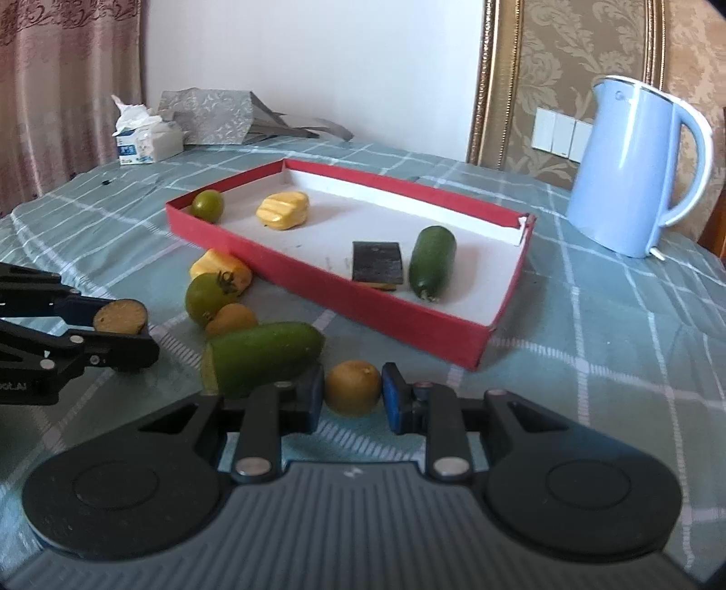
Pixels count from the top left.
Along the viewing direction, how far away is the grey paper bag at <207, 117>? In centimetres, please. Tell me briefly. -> Maybe 61.1 cm.
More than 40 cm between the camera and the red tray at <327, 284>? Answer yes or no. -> no
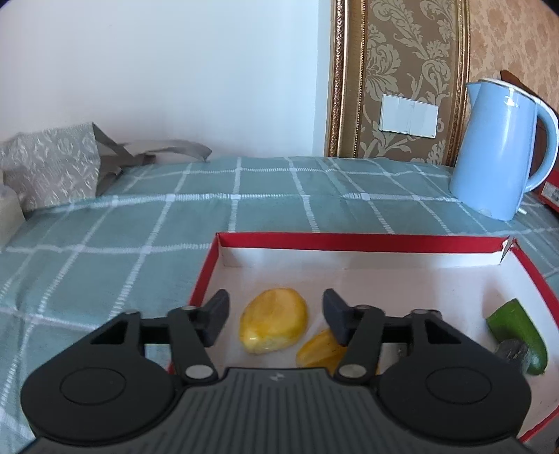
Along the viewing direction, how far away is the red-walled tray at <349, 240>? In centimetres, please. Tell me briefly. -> Maybe 21.3 cm.
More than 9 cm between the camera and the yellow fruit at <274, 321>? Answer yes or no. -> yes
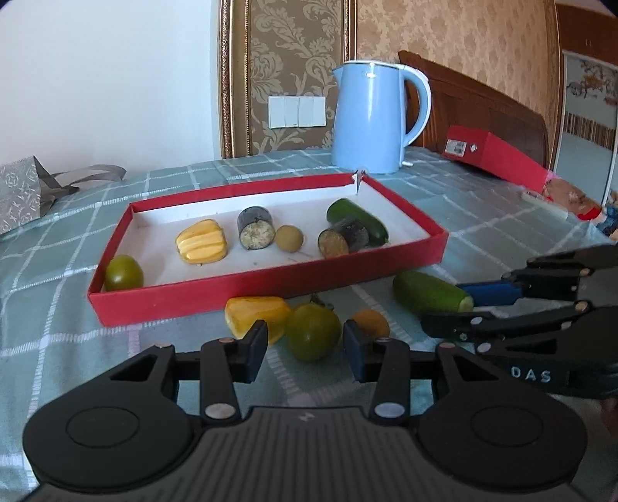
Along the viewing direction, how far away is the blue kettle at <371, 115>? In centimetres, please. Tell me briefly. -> Maybe 50.2 cm.
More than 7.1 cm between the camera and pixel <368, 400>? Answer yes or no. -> yes
